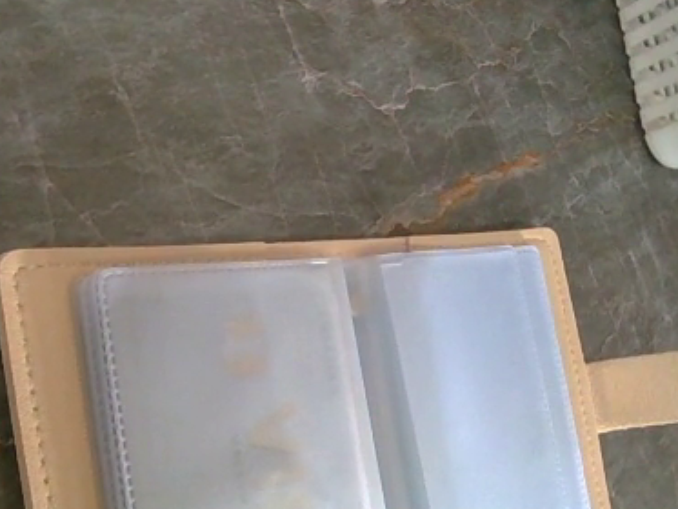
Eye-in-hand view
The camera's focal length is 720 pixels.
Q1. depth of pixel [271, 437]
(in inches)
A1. 5.4 inches

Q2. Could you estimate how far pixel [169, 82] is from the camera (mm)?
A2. 157 millimetres

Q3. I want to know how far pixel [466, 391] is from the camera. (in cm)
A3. 17.6 centimetres

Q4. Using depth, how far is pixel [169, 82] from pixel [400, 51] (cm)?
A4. 7.5 centimetres

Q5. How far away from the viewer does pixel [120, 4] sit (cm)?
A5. 15.4 centimetres

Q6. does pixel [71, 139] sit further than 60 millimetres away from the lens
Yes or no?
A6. yes

